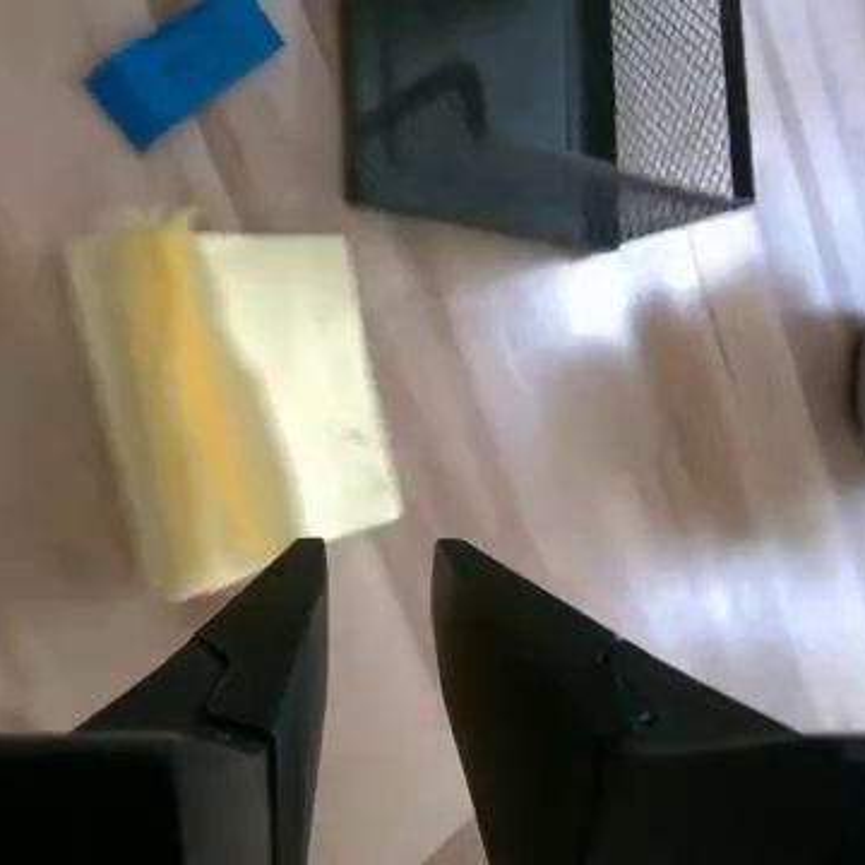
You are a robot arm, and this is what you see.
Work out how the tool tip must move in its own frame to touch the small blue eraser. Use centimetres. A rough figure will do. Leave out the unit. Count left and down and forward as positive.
5, -7, 10
